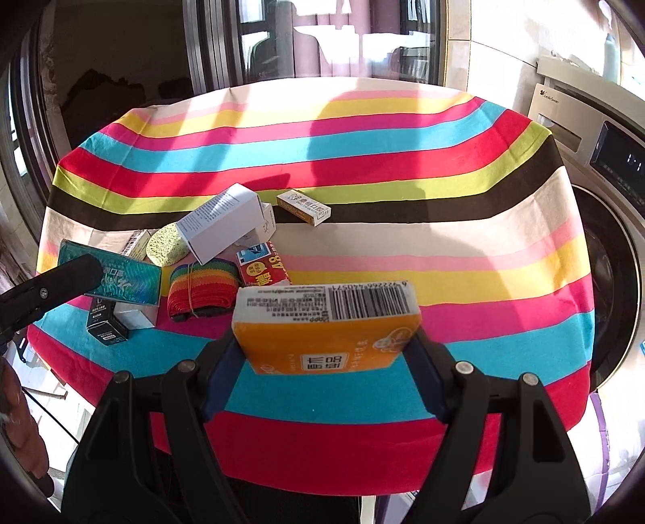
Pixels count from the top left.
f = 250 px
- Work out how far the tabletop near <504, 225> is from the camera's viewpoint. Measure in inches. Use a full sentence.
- The camera is separated from the tabletop near <504, 225> by 10.6in.
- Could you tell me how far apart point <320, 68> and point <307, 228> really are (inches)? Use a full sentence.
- In the real scene, point <320, 68> and point <307, 228> are separated by 22.9in, point to point.
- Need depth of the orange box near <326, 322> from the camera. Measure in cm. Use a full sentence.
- The distance from the camera to the orange box near <326, 322> is 8.3cm.
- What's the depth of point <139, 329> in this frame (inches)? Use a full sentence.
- Point <139, 329> lies at roughly 7.8in from the camera.
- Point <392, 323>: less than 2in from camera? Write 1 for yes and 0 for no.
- 0
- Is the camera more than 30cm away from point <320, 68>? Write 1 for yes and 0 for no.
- 1
